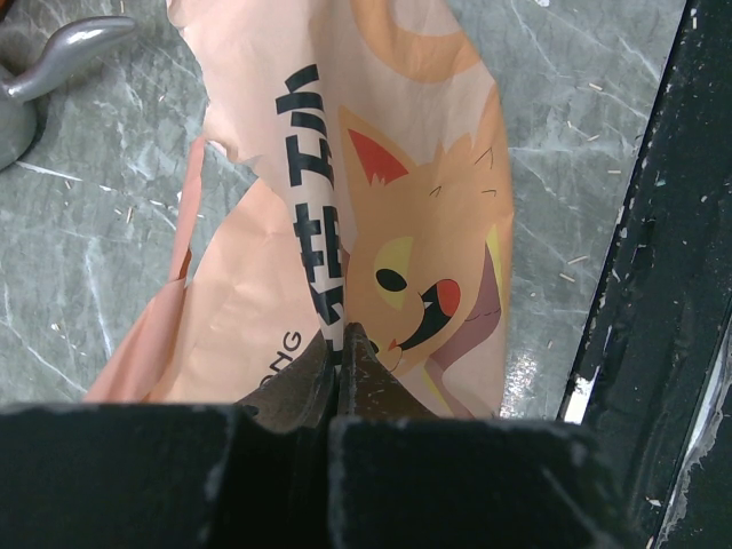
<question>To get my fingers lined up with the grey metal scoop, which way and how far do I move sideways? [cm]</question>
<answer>15.9cm left.</answer>
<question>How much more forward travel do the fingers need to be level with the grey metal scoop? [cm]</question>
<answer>17.7cm.</answer>
